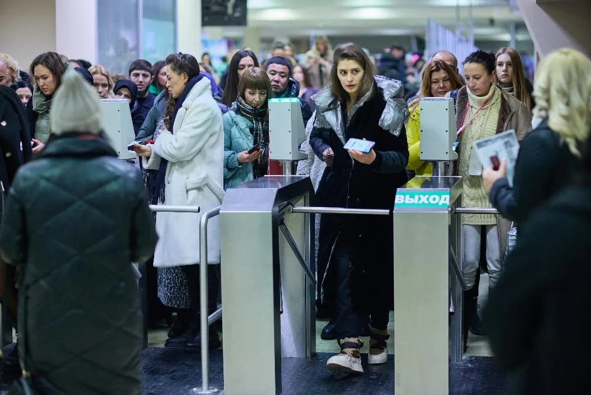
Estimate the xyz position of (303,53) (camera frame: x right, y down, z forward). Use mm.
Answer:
(286, -5165, 31031)

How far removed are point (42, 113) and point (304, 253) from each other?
5.65 ft

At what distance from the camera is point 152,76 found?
6453 millimetres

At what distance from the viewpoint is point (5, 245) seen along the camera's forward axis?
2619 millimetres

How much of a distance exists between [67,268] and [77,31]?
6219 mm

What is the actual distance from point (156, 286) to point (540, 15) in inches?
111

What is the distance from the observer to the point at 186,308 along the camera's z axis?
4785mm

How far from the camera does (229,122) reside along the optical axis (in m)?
4.97

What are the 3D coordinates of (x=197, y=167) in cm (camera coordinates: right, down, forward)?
(-50, -15, 442)

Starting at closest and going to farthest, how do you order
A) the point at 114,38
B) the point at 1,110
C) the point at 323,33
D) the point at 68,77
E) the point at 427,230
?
the point at 68,77 < the point at 427,230 < the point at 1,110 < the point at 114,38 < the point at 323,33

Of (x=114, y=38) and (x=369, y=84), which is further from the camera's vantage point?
(x=114, y=38)

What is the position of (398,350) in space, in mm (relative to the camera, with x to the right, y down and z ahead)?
(433, 644, 3629)

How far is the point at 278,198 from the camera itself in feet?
12.0

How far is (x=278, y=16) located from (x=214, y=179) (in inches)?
790

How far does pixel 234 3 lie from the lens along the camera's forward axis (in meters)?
14.1

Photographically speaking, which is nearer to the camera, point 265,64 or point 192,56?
point 192,56

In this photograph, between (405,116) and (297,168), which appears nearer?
(405,116)

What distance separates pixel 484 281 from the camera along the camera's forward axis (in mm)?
6594

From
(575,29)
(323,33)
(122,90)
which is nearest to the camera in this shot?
(575,29)

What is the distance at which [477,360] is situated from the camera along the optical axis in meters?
4.45

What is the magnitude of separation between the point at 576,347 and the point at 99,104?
1674mm

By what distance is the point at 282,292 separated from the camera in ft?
14.8

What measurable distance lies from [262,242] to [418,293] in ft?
2.24
